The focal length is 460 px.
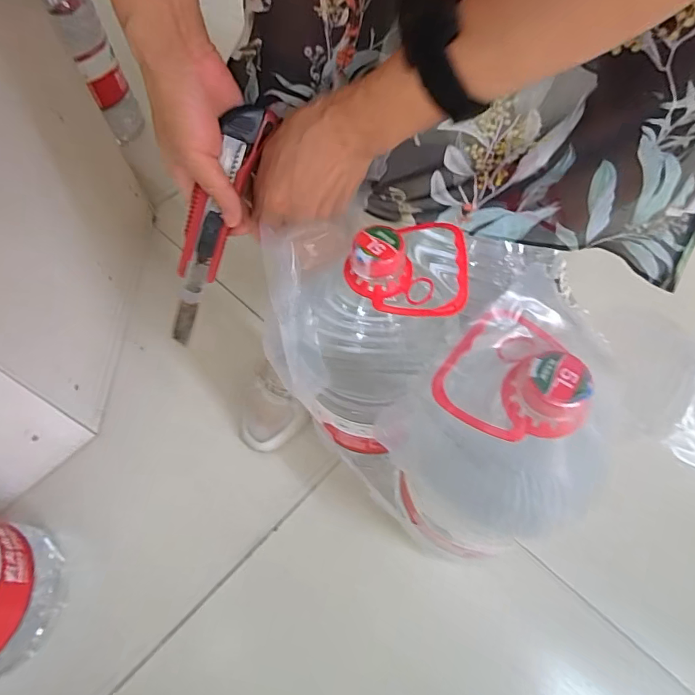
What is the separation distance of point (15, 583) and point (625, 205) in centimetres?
65.7

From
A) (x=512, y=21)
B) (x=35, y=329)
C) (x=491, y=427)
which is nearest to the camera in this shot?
(x=512, y=21)

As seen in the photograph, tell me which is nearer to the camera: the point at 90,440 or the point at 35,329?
the point at 35,329

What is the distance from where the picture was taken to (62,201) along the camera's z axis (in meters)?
0.59

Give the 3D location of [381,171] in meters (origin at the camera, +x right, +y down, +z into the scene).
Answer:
(0.029, -0.150, 0.389)

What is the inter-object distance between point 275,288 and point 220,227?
0.07 meters

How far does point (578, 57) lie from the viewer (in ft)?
0.77

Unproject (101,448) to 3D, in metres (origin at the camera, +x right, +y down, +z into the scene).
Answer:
(-0.344, 0.142, 0.639)

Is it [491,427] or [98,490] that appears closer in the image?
[491,427]

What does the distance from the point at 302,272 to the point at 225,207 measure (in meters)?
0.08

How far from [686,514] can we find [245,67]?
27.30 inches

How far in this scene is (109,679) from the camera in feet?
1.84

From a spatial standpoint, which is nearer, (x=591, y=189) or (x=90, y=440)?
(x=591, y=189)

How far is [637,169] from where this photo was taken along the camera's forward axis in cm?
34.5

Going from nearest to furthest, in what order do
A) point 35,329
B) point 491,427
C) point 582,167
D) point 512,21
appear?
1. point 512,21
2. point 491,427
3. point 582,167
4. point 35,329

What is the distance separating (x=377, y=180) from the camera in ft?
1.31

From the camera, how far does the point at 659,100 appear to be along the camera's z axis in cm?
30.5

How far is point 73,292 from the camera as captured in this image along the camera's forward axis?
0.61 metres

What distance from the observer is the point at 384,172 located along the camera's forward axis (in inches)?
15.36

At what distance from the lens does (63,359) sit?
0.58 meters

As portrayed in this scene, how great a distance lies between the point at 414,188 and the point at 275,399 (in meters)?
0.33

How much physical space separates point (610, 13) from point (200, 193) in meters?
0.28

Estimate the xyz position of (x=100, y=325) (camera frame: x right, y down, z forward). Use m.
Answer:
(-0.357, -0.032, 0.659)
